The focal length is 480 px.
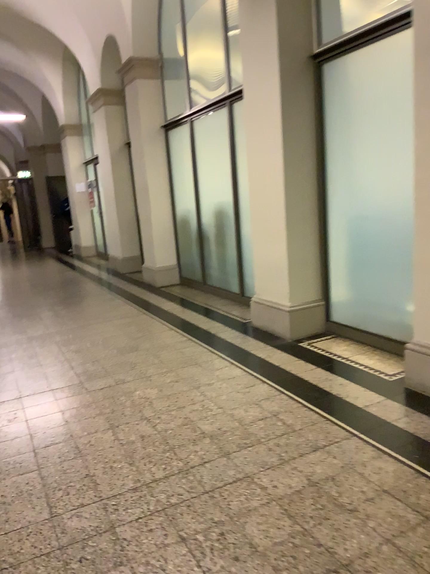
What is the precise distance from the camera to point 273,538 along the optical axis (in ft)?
5.52

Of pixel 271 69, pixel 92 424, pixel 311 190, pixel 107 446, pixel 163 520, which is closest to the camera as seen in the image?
pixel 163 520

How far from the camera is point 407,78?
295cm

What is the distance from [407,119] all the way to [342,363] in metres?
1.63

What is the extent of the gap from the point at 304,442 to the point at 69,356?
87.6 inches

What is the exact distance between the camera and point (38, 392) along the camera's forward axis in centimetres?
315

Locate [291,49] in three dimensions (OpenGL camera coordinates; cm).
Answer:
(59, 175, -361)

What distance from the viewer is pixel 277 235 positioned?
12.8 ft

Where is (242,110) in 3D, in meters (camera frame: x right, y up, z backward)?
(0.23, 1.42, -3.95)

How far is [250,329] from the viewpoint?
4.25 m

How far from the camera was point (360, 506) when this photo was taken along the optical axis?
5.94 ft

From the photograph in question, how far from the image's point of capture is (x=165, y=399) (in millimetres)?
2898

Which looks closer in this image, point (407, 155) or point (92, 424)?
point (92, 424)

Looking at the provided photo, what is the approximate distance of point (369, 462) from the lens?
6.90ft

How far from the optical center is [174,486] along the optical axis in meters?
2.03

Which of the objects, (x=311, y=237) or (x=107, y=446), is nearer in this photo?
(x=107, y=446)

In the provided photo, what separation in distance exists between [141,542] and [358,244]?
2.60m

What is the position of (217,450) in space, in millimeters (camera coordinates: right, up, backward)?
(15, -814, -2279)

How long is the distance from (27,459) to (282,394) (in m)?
1.44

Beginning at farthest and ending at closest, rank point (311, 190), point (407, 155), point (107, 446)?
point (311, 190) > point (407, 155) > point (107, 446)

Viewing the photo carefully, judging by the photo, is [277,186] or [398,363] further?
[277,186]

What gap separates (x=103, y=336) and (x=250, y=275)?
1509 mm

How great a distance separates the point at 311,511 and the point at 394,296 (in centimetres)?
185
